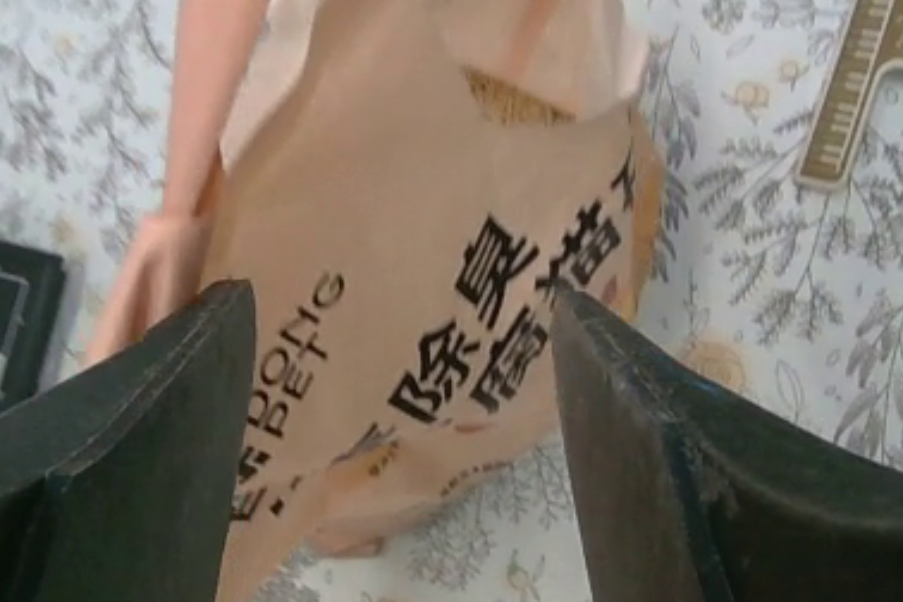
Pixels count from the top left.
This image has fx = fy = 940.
### From fingertips to the bag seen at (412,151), what's the distance?
4.2 centimetres

